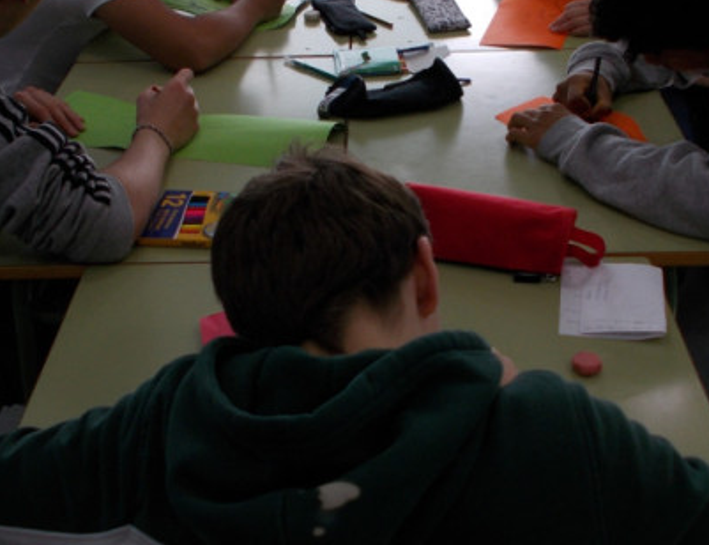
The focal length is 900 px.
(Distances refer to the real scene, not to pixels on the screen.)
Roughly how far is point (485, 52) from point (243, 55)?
0.55 m

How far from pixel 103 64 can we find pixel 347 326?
1.45m

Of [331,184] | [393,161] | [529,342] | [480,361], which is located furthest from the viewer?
[393,161]

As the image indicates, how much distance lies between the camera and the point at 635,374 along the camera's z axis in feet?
3.72

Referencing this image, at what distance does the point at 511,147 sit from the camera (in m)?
1.63

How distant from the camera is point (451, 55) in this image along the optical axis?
1988 millimetres

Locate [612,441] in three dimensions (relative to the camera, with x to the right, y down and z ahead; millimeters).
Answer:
(205, 134, 727)

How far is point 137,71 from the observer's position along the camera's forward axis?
1979 mm

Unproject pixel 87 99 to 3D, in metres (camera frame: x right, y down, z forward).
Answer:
(-0.55, -0.35, 1.81)

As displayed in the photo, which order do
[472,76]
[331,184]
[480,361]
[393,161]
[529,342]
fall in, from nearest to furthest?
1. [480,361]
2. [331,184]
3. [529,342]
4. [393,161]
5. [472,76]

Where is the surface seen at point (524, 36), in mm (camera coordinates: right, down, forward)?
(389, -542, 2059)

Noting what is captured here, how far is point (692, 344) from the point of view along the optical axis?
5.13 ft

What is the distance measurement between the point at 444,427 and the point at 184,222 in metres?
0.88

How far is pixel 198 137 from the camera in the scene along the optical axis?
66.1 inches

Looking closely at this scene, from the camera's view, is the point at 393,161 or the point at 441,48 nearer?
the point at 393,161

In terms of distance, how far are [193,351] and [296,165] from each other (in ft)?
1.31

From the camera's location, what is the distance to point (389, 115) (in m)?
1.74

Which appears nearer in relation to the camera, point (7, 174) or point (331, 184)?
point (331, 184)

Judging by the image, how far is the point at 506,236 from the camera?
1325 millimetres

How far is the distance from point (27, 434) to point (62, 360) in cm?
24

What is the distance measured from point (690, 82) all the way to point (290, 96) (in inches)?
33.8

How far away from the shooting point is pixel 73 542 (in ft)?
2.64
